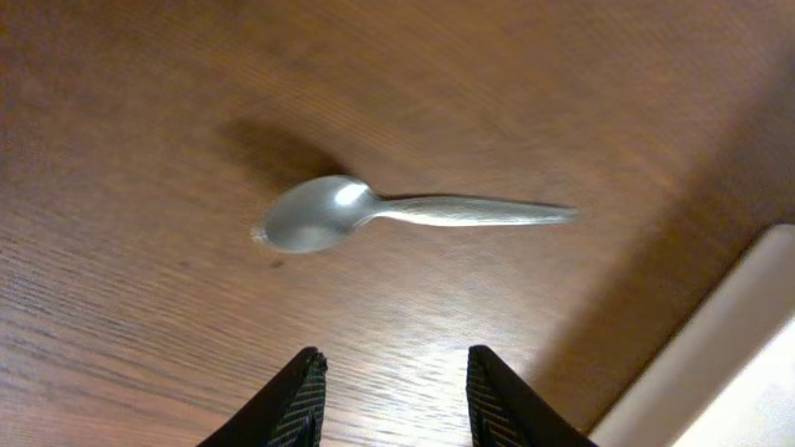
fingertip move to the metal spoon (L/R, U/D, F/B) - Left: 1.0 in, up: 0.5 in, forward: 2.5 in
